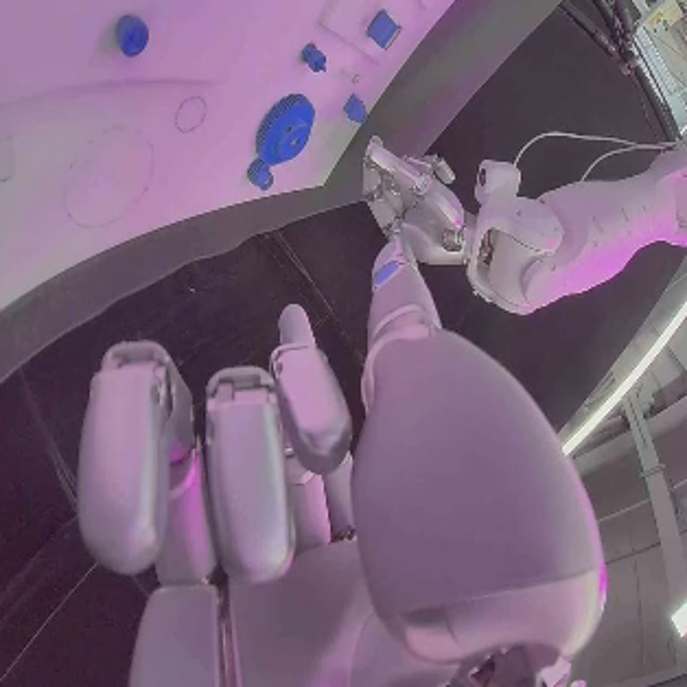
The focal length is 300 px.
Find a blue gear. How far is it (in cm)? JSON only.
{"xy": [283, 132], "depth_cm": 21.9}
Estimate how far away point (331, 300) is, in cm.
92.9
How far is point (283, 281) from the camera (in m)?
0.855
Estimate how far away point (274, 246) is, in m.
0.838
